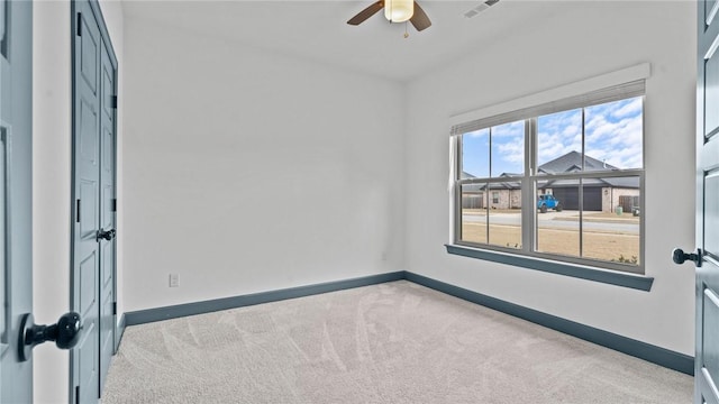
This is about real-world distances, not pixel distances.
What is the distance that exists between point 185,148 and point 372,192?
7.28 feet

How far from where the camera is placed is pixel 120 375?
233 cm

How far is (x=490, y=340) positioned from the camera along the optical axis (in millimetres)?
2893

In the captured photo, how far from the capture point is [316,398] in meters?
2.10

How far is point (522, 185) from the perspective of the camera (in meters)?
3.53

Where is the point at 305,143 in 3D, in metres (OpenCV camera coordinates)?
(-0.62, -0.67, 4.15)

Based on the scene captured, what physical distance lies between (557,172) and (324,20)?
2468 millimetres

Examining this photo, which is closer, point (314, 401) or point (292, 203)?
point (314, 401)

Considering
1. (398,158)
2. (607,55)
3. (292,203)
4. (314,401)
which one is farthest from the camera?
(398,158)

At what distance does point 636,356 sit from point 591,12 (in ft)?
8.51

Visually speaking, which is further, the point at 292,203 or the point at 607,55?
the point at 292,203

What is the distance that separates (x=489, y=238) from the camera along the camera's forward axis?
388 cm

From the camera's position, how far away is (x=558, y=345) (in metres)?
2.80

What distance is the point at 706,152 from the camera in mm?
1147

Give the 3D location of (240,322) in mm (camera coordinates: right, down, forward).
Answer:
(-1062, 1082, 3285)

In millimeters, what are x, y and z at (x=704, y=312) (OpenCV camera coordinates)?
(1104, 354, 1172)

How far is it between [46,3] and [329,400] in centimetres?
214

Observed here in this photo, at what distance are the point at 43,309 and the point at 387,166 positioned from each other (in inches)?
161

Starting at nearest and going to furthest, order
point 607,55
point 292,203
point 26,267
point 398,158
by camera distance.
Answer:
1. point 26,267
2. point 607,55
3. point 292,203
4. point 398,158

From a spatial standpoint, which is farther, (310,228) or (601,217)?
(310,228)

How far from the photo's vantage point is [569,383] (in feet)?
7.38

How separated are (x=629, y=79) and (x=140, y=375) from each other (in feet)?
12.8

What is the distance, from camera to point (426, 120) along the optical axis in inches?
181
